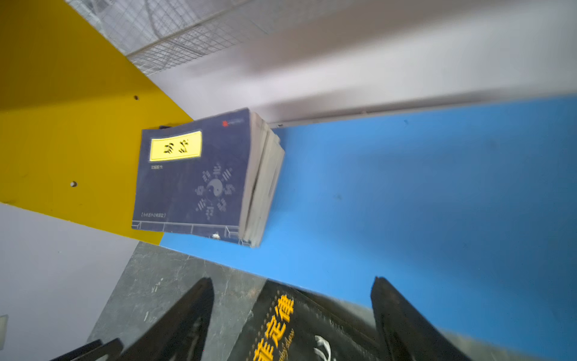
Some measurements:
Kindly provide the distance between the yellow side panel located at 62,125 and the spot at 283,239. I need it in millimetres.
272 millimetres
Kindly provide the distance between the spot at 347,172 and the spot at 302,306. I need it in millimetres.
206 millimetres
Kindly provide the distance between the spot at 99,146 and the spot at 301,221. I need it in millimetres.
264 millimetres
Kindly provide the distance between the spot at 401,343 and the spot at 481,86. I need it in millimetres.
469 millimetres
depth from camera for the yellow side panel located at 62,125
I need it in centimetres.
22.3 centimetres
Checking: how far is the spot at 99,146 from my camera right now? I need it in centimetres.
25.1 centimetres
